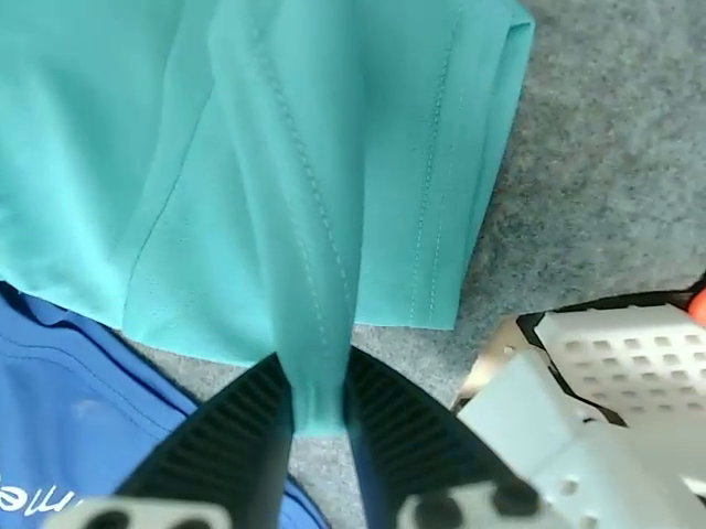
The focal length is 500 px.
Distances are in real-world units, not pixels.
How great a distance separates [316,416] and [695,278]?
155mm

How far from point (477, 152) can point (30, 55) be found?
14.2cm

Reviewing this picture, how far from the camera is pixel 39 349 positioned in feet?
0.622

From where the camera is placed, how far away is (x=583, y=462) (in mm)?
135

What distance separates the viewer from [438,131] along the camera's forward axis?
16.7cm

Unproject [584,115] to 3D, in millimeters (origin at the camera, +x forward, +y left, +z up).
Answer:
(166, -77, 50)

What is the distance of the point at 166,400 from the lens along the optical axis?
0.204m

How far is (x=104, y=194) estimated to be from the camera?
0.159 m

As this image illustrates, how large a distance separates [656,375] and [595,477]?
7.6 cm

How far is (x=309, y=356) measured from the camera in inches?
4.75

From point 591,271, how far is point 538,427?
6.6cm

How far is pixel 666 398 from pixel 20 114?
0.243 metres

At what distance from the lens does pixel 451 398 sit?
206 millimetres

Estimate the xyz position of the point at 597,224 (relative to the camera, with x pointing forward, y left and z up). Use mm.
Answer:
(179, -88, 15)

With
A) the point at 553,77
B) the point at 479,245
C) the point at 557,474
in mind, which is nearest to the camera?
the point at 557,474

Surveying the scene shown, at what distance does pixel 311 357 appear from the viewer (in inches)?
4.75

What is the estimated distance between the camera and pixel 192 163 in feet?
0.511

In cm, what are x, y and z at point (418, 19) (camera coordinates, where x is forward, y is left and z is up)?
(15.4, -2.0, 7.6)

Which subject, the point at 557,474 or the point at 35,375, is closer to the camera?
the point at 557,474

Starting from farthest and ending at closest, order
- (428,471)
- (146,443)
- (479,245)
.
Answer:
(146,443) → (479,245) → (428,471)

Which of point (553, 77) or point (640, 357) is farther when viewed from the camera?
point (640, 357)

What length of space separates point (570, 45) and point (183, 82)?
0.396 ft

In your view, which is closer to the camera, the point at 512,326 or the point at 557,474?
the point at 557,474
